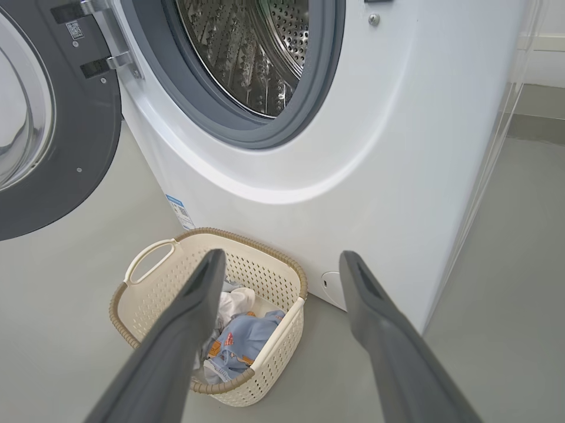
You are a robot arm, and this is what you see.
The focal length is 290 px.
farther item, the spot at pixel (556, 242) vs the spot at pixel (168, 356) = spot at pixel (556, 242)
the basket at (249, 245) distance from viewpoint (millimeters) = 482
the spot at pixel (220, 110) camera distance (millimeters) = 422
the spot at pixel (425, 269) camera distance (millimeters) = 311
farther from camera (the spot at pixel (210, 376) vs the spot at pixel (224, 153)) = spot at pixel (224, 153)
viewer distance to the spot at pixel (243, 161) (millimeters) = 416
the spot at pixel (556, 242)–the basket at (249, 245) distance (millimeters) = 560
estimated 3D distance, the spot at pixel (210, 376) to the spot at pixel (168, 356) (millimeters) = 368
